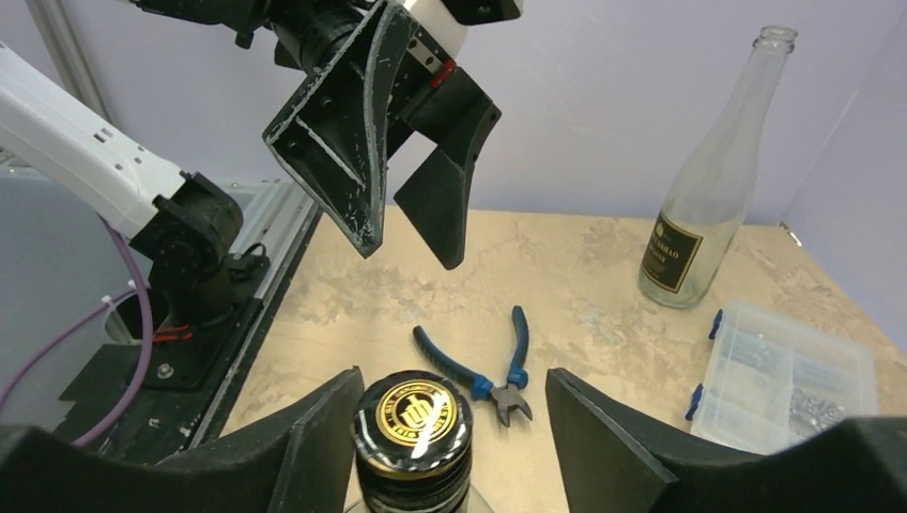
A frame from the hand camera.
<question>Looking at a transparency of this image from its reverse side, is the bottle at (709,195) to the left or right?</question>
<answer>Left</answer>
<question>Would moving the gripper left in the camera's view bring it closer to the bottle at (709,195)?</question>
<answer>No</answer>
